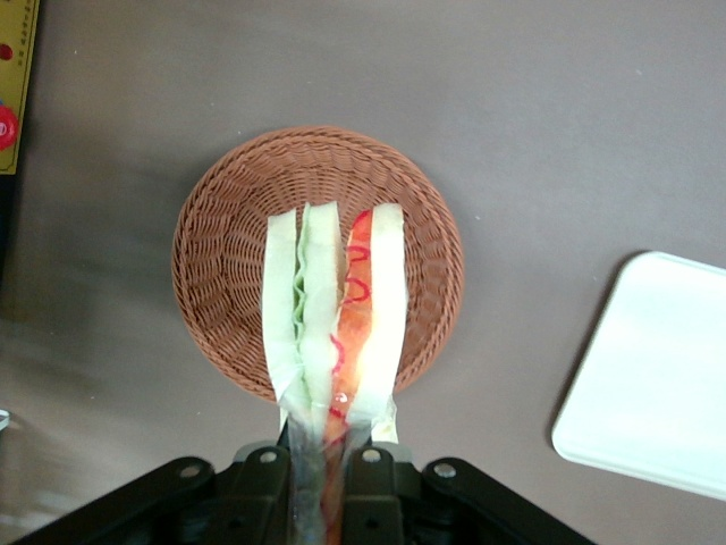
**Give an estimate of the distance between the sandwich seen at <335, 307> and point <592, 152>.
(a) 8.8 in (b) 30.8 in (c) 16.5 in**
c

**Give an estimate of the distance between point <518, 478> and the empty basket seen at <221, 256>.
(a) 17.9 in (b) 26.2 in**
a

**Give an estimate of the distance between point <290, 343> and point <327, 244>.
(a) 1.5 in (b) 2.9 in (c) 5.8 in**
a

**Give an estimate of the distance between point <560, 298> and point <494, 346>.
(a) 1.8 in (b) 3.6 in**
b

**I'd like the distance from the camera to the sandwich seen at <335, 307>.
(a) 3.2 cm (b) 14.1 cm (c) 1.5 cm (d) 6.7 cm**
b

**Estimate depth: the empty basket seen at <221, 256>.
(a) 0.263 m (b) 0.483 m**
b

